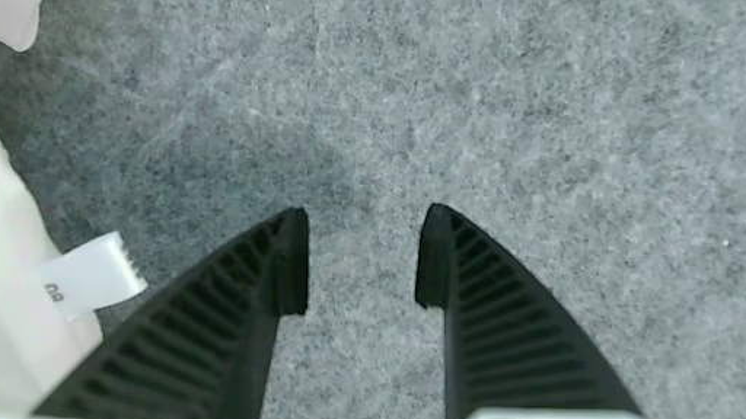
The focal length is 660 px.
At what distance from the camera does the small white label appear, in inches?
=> About 5 inches.
